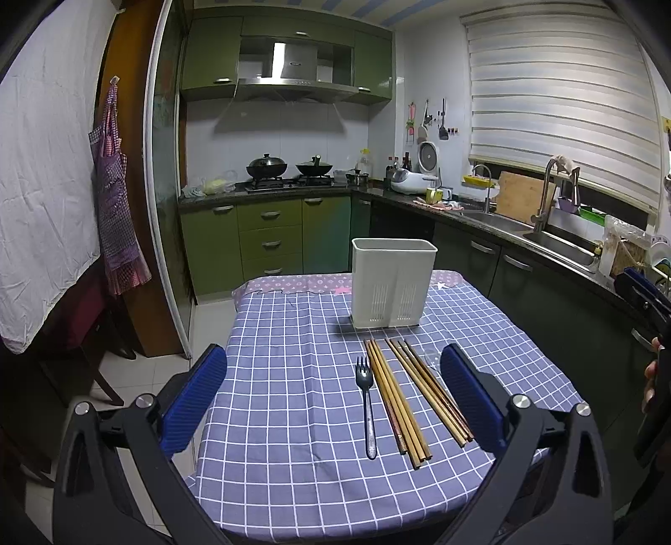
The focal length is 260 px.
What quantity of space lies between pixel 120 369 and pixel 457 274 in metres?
1.795

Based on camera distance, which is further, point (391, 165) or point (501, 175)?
point (391, 165)

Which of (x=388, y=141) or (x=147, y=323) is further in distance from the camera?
(x=388, y=141)

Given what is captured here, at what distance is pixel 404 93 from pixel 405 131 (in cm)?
39.0

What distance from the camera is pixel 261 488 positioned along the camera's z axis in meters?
0.201

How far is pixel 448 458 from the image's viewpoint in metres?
0.232

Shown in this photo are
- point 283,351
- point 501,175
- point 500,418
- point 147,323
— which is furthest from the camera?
point 501,175

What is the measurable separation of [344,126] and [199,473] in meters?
2.636

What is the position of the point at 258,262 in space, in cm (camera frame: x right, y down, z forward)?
(-55.6, -9.5, 188.3)

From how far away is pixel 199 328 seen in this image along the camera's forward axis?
62.02 inches

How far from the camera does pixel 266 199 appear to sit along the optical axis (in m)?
1.705

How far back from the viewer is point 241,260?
1.818 meters

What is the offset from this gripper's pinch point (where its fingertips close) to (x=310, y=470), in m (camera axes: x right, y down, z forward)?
(-0.025, 0.184, 0.098)

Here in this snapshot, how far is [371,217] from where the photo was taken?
1.740 meters

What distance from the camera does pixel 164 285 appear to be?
42.65 inches

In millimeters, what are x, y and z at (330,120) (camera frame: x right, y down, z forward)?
(-19, -1473, 2138)

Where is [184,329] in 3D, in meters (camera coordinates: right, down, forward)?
(-0.822, 0.303, 1.246)

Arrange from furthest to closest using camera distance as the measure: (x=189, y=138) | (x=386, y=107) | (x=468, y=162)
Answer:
(x=386, y=107) → (x=189, y=138) → (x=468, y=162)

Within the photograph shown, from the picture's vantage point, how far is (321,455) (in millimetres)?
247

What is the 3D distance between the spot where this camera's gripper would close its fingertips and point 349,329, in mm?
357

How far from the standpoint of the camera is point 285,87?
60.59 inches

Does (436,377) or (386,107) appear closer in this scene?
(436,377)

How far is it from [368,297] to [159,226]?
116.5cm

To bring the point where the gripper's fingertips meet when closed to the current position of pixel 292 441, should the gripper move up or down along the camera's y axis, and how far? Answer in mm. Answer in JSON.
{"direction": "down", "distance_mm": 167}

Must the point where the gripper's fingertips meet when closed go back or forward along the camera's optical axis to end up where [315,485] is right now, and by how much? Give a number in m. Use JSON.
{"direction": "forward", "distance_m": 0.080}

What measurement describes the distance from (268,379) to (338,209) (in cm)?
173.4

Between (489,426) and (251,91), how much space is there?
2.184 metres
